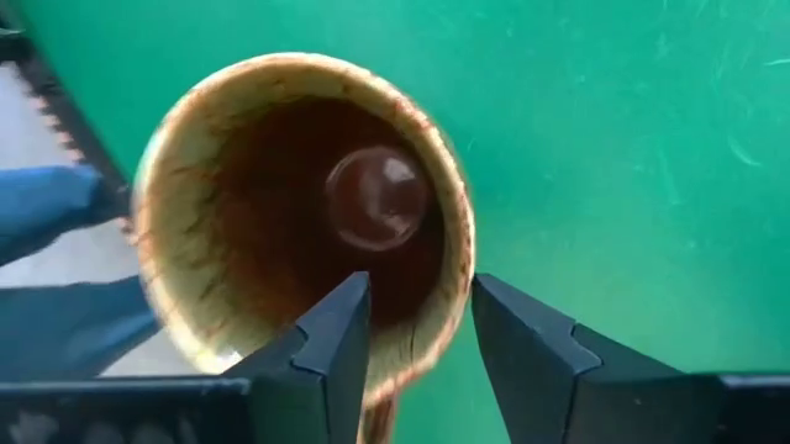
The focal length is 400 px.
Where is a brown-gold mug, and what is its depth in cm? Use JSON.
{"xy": [248, 226], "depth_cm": 14.8}
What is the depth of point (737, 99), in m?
0.18
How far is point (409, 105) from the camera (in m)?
0.09
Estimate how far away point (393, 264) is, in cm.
18.5
